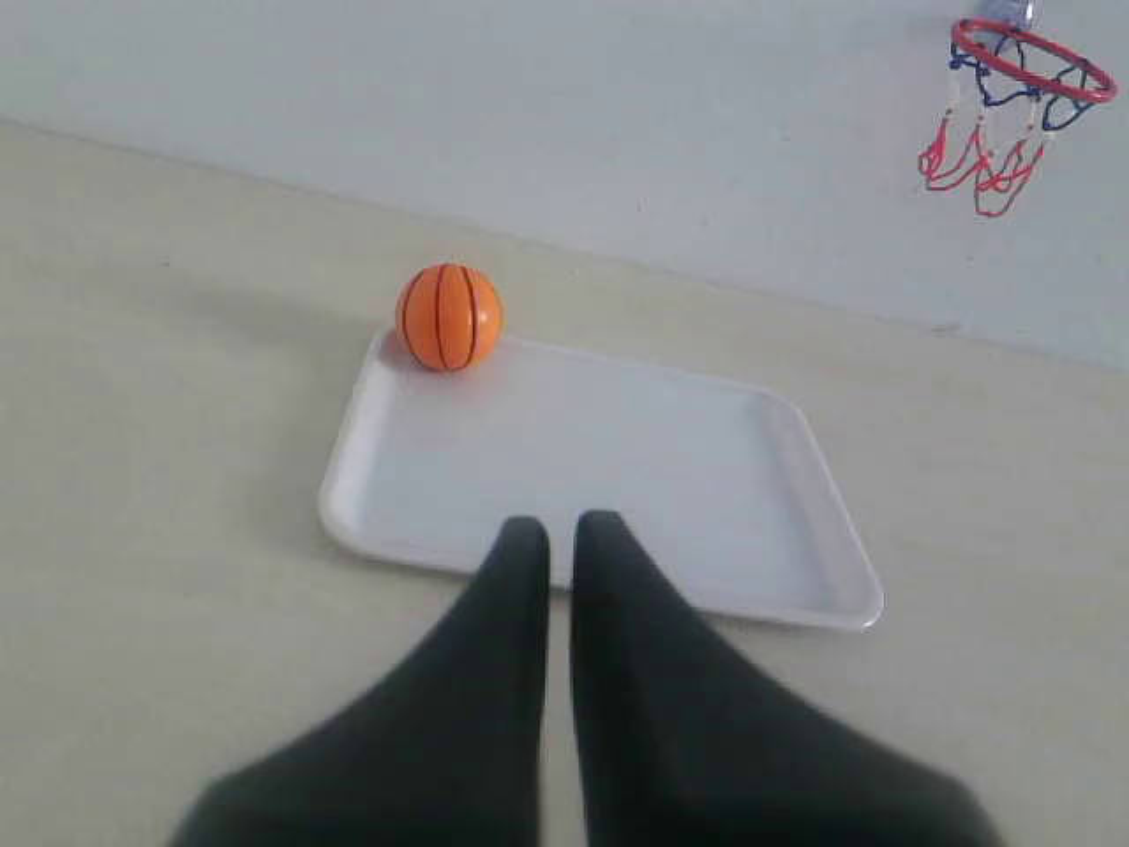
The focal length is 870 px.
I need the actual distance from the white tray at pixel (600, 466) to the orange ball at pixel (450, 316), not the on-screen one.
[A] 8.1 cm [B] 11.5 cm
B
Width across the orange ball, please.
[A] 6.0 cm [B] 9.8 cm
A
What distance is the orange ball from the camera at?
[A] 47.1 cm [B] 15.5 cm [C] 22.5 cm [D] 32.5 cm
A
